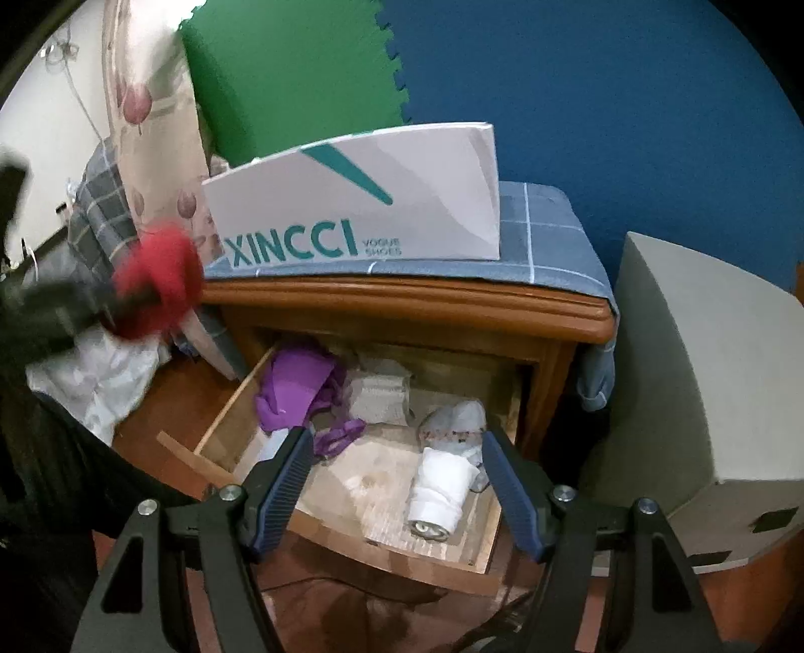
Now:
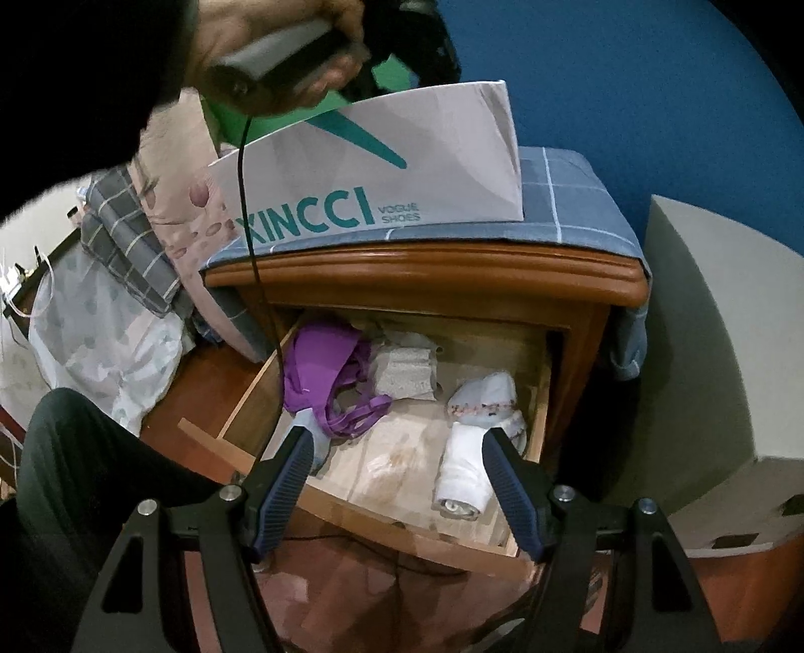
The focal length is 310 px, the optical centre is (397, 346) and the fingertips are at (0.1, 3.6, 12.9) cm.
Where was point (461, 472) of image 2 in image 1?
[431, 495]
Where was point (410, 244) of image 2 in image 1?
[391, 278]
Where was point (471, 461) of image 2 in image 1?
[441, 485]
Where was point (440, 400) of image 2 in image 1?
[412, 425]
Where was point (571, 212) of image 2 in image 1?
[545, 252]
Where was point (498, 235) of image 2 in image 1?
[475, 274]
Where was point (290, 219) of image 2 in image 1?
[277, 244]
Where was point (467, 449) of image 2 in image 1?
[438, 473]
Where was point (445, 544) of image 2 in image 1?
[419, 562]
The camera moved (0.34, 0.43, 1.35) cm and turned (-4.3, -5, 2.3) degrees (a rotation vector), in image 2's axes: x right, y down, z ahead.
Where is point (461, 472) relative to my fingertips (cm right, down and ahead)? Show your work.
Match in image 1: (431, 495)
Lens distortion: small
Corrected for the turn = (431, 495) rotated by (4.3, 5, -2.3) degrees = (463, 467)
Parallax in y = 467 - 472 = -5 px, too small to triangulate
Depth ≈ 26.7 cm
Right of the camera ≈ 5.9 cm
Down from the camera ≈ 11.7 cm
From the fingertips = (right, down, depth) - fingertips = (5.9, 11.7, 26.7) - (0.1, 3.6, 12.9) = (5.8, 8.1, 13.8) cm
Between the fingers? no
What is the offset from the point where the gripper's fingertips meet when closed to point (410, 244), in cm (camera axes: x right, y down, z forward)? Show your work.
Match in image 1: (391, 278)
Lens distortion: too large to triangulate
Depth ≈ 22.3 cm
Right of the camera ≈ 1.0 cm
Down from the camera ≈ -7.6 cm
From the fingertips = (right, down, depth) - fingertips = (1.0, -7.6, 22.3) - (0.1, 3.6, 12.9) = (0.9, -11.2, 9.4) cm
Between the fingers? no
